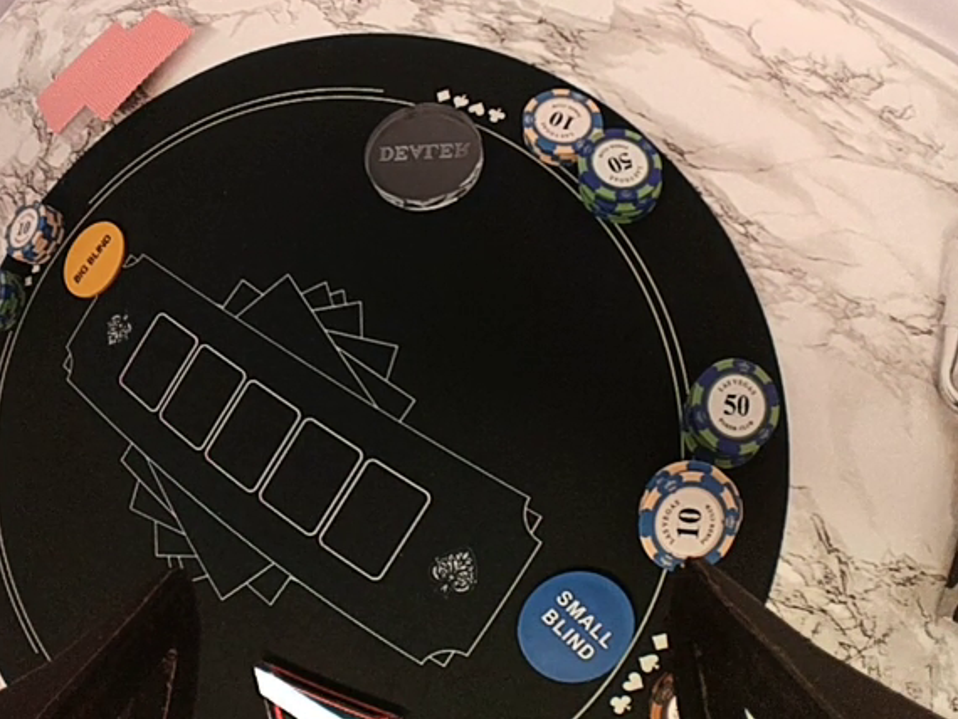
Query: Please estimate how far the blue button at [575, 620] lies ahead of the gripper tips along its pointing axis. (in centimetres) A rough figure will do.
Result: roughly 7 centimetres
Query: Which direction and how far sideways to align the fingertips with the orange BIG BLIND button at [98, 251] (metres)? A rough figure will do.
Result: left by 0.20 metres
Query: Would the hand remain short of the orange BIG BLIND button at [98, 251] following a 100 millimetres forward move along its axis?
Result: yes
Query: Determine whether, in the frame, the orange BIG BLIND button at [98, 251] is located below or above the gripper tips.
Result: above
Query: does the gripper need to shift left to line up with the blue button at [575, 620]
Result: no
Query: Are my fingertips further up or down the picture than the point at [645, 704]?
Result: up
